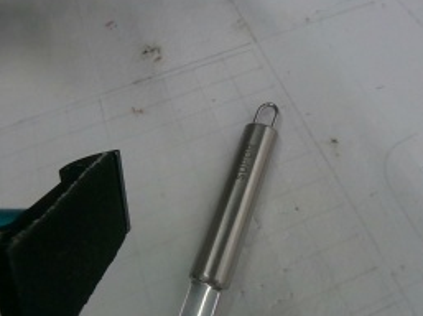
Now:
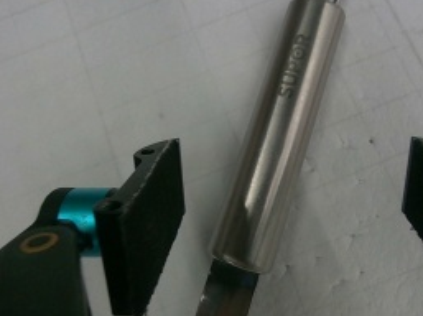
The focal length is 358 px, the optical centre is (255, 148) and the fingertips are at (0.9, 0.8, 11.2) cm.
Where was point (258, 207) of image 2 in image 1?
[222, 244]
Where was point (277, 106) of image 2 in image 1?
[235, 185]
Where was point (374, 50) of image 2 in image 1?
[298, 153]
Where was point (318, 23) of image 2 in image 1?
[262, 138]
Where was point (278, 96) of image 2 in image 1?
[236, 179]
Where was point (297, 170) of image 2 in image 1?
[247, 224]
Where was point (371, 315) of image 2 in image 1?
out of view
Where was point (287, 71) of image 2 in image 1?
[242, 165]
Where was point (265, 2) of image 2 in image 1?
[231, 126]
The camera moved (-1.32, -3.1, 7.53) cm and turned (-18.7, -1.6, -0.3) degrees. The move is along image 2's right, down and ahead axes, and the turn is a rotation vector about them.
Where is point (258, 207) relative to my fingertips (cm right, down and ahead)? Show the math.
Match in image 1: (222, 244)
Lens distortion: small
Corrected for the turn = (222, 244) rotated by (18.7, 1.6, 0.3) degrees = (233, 125)
Shift in y = 125 − 207 = -82 px
Pixels from centre = 125 − 148 = -23 px
Depth = (focal length × move down − pixels from centre × move ahead) ÷ shift = (358 × (-3.1) − (-23) × 7.53) ÷ (-82) = (-1109.8 − (-173.19)) ÷ (-82) = -936.61 ÷ (-82) = 11.4 cm
Right of the camera = (x − centre x) × depth ÷ focal length = (258 − 255) × 11.4 ÷ 358 = 0.1 cm
Down from the camera = (y − centre y) × depth ÷ focal length = (207 − 148) × 11.4 ÷ 358 = 1.9 cm
From the fingertips = (right, down, depth) − fingertips = (0.1, 1.9, 11.4) − (0.9, 0.8, 11.2) = (-0.8, 1.1, 0.2) cm
Between the fingers? maybe
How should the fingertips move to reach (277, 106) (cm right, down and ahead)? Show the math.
Match in image 1: (235, 185)
Lens distortion: small
Corrected for the turn = (235, 185) rotated by (18.7, 1.6, 0.3) degrees = (245, 67)
Shift in y = 67 − 106 = -39 px
Pixels from centre = 67 − 148 = -81 px
Depth = (focal length × move down − pixels from centre × move ahead) ÷ shift = (358 × (-3.1) − (-81) × 7.53) ÷ (-39) = (-1109.8 − (-609.93)) ÷ (-39) = -499.87 ÷ (-39) = 12.8 cm
Right of the camera = (x − centre x) × depth ÷ focal length = (277 − 255) × 12.8 ÷ 358 = 0.8 cm
Down from the camera = (y − centre y) × depth ÷ focal length = (106 − 148) × 12.8 ÷ 358 = -1.5 cm
From the fingertips = (right, down, depth) − fingertips = (0.8, -1.5, 12.8) − (0.9, 0.8, 11.2) = (-0.1, -2.3, 1.6) cm
Between the fingers? no
